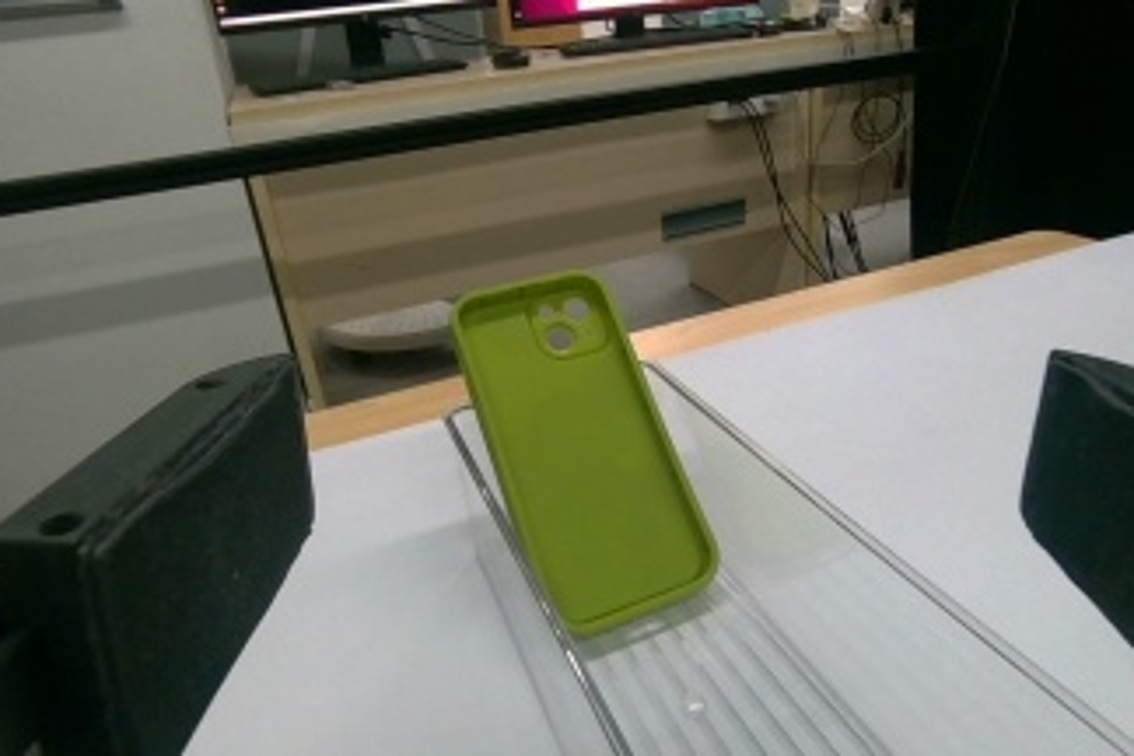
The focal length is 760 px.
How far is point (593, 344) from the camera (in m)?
0.35
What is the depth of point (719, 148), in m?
1.62
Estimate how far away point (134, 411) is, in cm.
135.5
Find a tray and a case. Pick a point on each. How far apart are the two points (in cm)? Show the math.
Tray: pixel (820, 614), depth ≈ 29.8 cm
Case: pixel (586, 449), depth ≈ 32.6 cm
Difference across the image ≈ 11.1 cm
Depth difference = 32.6 - 29.8 = 2.8 cm
Distance = √(difference across the image² + depth difference²) = √(11.1² + 2.8²) = 11.4 cm
